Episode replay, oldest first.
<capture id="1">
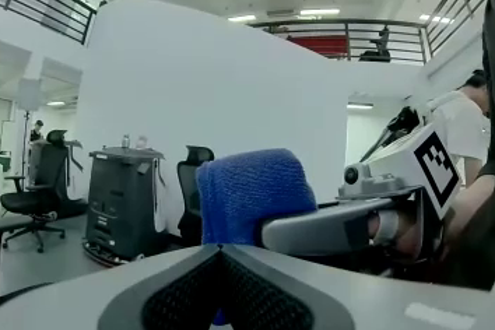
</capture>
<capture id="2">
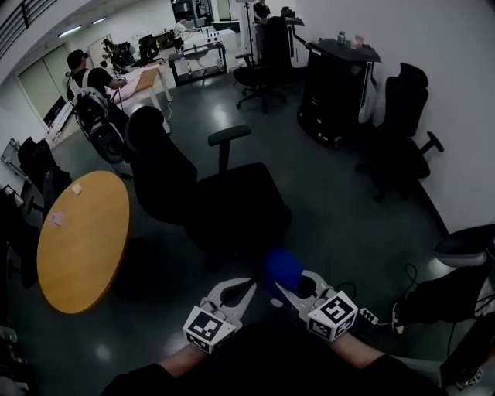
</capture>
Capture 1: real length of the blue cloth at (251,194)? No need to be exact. ~9 centimetres
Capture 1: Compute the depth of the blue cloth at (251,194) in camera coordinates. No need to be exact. ~14 centimetres
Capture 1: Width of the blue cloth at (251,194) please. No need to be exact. ~6 centimetres
